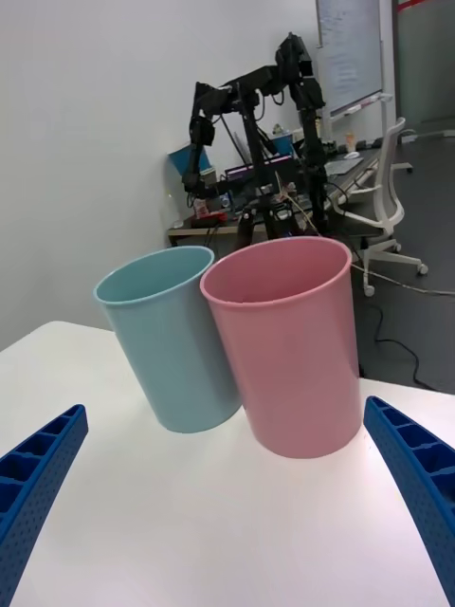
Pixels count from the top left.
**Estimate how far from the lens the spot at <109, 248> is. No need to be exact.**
6 ft

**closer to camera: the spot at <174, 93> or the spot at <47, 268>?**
the spot at <47, 268>

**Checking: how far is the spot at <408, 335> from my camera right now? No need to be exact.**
6 ft

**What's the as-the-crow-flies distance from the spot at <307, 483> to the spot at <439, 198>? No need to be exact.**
12 ft

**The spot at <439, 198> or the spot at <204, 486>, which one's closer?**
the spot at <204, 486>

